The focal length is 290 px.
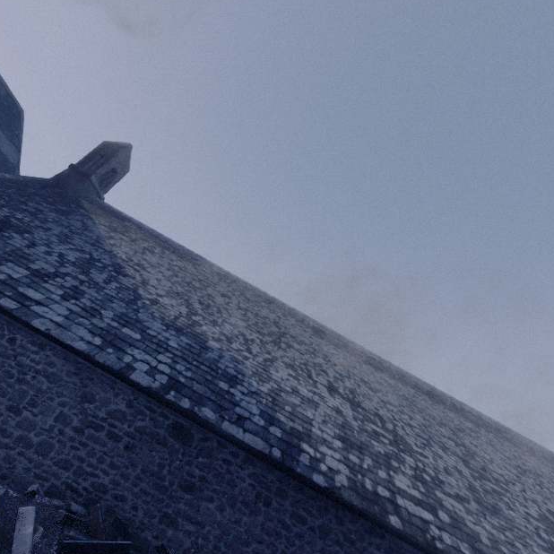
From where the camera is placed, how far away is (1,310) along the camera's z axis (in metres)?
6.75

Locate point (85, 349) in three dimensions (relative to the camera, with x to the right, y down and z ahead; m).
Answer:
(-4.53, 1.72, 6.80)

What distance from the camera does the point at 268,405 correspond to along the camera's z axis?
319 inches

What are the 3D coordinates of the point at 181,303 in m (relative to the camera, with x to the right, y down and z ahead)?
(-3.49, 0.98, 10.49)

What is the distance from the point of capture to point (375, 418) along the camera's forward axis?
33.4 ft

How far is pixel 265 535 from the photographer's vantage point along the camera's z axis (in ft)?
20.4

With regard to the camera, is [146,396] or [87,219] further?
[87,219]

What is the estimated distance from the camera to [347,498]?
665 cm

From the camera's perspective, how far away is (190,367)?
795cm

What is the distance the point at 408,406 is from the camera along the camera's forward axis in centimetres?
1238

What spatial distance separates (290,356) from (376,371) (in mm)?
5445

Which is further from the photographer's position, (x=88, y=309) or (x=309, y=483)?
(x=88, y=309)

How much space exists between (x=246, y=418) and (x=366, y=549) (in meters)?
3.87

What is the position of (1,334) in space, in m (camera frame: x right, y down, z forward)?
(-6.44, 1.36, 6.70)

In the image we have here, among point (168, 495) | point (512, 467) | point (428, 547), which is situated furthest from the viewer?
point (512, 467)

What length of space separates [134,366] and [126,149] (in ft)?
48.4

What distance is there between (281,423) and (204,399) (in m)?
2.17

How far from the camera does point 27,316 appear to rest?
268 inches

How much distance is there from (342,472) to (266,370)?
350 centimetres

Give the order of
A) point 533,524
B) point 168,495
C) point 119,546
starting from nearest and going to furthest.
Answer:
point 119,546
point 168,495
point 533,524

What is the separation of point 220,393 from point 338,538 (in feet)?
13.7

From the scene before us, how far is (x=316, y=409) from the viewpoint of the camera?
8.95 metres
